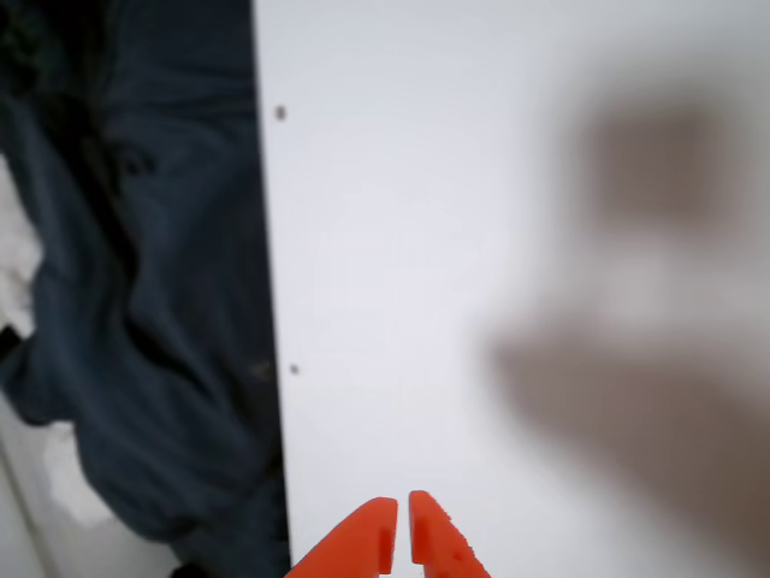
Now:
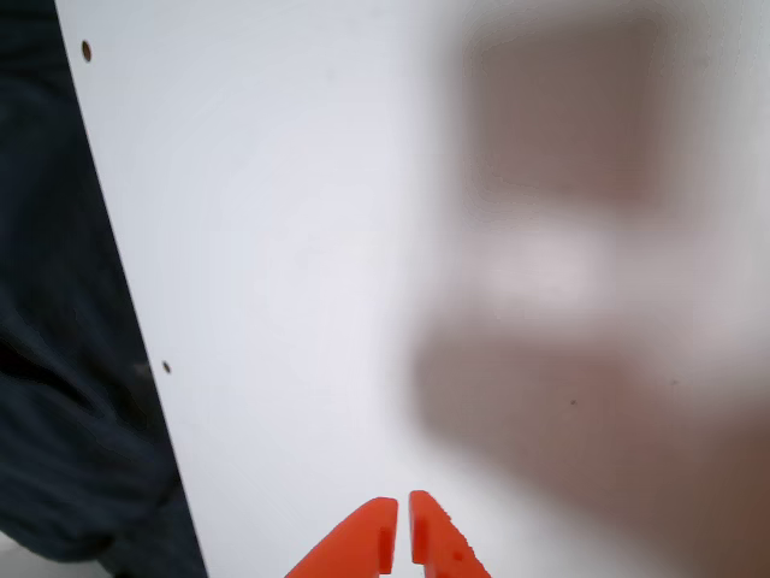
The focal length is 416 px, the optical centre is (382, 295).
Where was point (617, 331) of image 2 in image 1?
[732, 377]
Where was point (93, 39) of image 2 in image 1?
[290, 104]
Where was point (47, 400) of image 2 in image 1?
[177, 387]
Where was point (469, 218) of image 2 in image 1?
[602, 270]
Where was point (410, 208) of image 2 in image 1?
[548, 257]
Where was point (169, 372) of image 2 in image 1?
[295, 373]
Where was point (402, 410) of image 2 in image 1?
[516, 428]
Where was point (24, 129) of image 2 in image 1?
[201, 163]
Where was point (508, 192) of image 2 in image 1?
[640, 251]
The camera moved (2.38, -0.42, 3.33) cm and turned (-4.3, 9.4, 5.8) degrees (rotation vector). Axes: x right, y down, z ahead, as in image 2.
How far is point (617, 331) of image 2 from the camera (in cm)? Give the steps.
In image 1: (732, 377)
Lens distortion: small
With the camera's turn undone = (732, 377) rotated by (4.3, -9.4, -5.8) degrees = (631, 310)
Parallax in y = 310 - 331 = -21 px
Pixels from centre = 310 - 295 = 15 px
Depth = (focal length * move down - pixels from centre * move ahead) / parallax = (416 * (-0.42) - 15 * 3.33) / (-21) = (-174.72 - 49.95) / (-21) = -224.67 / (-21) = 10.7 cm
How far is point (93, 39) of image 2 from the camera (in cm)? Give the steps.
In image 1: (290, 104)
Lens distortion: small
With the camera's turn undone = (290, 104) rotated by (4.3, -9.4, -5.8) degrees = (187, 67)
Parallax in x = 187 - 93 = 94 px
Pixels from centre = 187 - 382 = -195 px
Depth = (focal length * move right - pixels from centre * move ahead) / parallax = (416 * 2.38 - (-195) * 3.33) / 94 = (990.08 - (-649.35)) / 94 = 1639.43 / 94 = 17.4 cm
